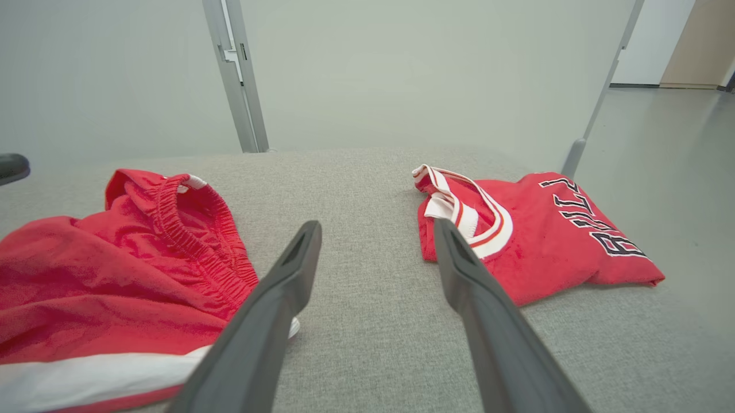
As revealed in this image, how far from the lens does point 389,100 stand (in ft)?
2.463

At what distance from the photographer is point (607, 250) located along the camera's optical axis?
23.9 cm

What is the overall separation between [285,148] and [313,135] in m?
0.090

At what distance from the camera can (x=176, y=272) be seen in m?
0.207

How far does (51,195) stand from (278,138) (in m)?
0.503

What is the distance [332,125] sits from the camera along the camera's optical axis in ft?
2.549

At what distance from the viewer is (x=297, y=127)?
2.529 feet

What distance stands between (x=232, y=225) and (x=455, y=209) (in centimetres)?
20.7

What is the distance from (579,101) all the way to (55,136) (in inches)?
56.39

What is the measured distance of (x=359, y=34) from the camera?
659 millimetres

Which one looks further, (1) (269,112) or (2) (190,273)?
(1) (269,112)

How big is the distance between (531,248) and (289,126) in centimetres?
68.5

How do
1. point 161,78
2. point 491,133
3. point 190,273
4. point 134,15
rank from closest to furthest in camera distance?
point 190,273 → point 134,15 → point 161,78 → point 491,133

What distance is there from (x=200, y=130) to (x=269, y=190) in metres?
0.531

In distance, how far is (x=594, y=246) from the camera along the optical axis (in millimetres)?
238

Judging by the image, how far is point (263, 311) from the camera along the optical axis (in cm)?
6.9

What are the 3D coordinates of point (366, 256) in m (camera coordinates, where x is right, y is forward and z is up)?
(0.000, 0.256, -0.046)

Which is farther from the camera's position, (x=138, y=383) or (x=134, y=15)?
(x=134, y=15)

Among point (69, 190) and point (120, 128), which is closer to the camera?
point (69, 190)

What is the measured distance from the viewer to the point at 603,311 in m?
0.216

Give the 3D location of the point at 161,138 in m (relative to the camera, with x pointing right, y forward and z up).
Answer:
(-0.536, 0.726, 0.177)

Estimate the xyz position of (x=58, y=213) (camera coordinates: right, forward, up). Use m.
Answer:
(-0.350, 0.304, -0.008)

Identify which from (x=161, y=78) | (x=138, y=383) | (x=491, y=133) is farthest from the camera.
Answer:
(x=491, y=133)
